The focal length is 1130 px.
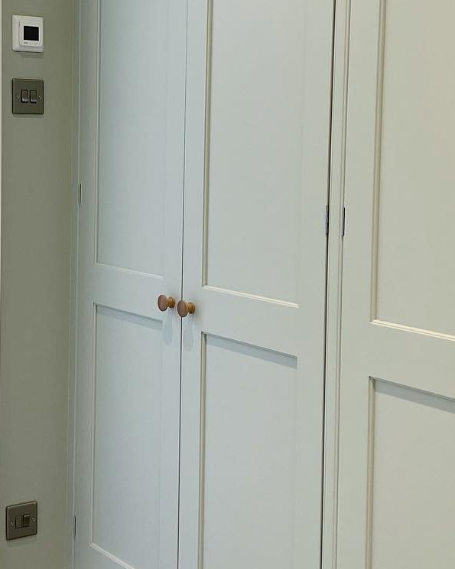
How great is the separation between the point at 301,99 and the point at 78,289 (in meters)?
1.04

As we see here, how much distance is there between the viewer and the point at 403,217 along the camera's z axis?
2013 millimetres

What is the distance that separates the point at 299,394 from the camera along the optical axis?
2.29 metres

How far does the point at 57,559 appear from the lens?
10.4 feet

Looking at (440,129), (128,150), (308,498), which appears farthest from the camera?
(128,150)

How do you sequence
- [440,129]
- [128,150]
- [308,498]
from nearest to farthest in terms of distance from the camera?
[440,129] < [308,498] < [128,150]

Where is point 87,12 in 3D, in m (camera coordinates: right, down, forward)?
(-0.36, -0.71, 2.88)

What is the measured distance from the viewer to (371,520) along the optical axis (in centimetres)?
214

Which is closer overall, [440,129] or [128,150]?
[440,129]

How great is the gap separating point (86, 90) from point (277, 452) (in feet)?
3.64

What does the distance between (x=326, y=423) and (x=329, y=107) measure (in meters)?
0.60

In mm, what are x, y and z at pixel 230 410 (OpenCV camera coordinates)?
(5, 268, 2496)

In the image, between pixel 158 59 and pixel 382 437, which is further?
pixel 158 59

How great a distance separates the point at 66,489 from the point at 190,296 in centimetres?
85

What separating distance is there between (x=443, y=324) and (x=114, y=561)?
4.40 ft

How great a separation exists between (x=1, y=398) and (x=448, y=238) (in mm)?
1470

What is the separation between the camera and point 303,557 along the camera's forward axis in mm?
2310

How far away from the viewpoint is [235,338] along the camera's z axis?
245cm

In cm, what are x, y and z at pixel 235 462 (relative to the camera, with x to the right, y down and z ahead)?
(2, 38, 249)

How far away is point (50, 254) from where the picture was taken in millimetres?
3005

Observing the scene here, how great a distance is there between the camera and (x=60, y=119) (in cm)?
297

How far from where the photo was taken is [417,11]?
1947 millimetres

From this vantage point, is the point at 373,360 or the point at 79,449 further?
the point at 79,449
